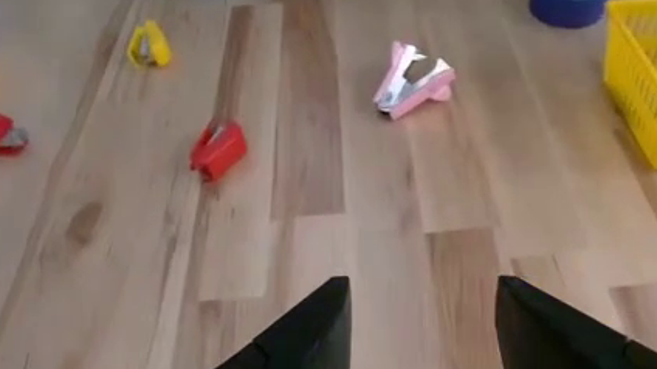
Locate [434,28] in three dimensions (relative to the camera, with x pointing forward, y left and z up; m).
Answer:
(0.407, -0.087, 0.126)

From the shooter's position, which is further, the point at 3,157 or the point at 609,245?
the point at 3,157

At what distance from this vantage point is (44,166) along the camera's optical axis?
1.139 feet

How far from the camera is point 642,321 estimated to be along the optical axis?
0.232m

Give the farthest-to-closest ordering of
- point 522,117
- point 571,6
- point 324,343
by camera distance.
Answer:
point 571,6 > point 522,117 > point 324,343

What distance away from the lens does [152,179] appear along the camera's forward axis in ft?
1.083

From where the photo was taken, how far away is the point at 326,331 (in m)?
0.078

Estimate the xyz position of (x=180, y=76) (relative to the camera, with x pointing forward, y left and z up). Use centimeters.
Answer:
(39.6, 11.0, 8.0)

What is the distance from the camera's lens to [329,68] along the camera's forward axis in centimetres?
38.5

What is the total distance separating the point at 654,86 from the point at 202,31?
1.105 feet

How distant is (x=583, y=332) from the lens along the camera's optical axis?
7.3 centimetres

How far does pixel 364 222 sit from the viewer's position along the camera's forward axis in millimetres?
290

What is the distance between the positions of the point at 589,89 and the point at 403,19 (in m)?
0.159

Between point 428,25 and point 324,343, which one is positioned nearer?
point 324,343

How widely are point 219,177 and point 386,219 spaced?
109 millimetres

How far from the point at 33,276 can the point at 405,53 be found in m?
0.265

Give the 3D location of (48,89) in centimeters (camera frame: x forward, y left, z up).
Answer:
(40.1, 20.6, 7.0)

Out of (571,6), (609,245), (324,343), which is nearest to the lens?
(324,343)

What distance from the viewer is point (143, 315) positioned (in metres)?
0.267

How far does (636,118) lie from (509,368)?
272 mm

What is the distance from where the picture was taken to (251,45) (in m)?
0.413

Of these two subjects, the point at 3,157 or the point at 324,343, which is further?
the point at 3,157

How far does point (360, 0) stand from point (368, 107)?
13.8 cm
